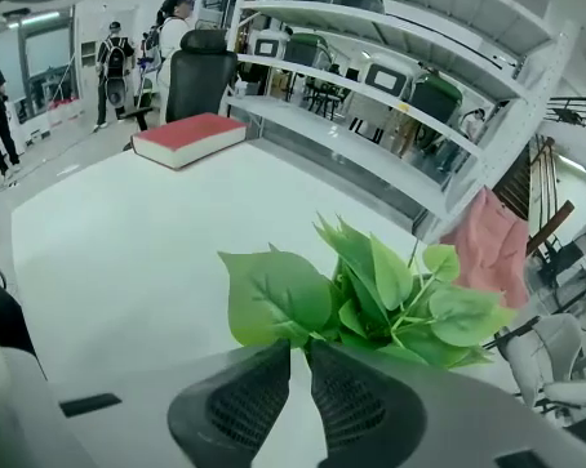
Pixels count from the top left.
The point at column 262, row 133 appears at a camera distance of 2.243 metres.
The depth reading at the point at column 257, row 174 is 0.443 metres.
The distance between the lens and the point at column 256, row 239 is 0.310 metres.
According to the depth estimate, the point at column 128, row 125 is 2.174 metres from the camera.
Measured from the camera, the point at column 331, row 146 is 1.267 metres away.
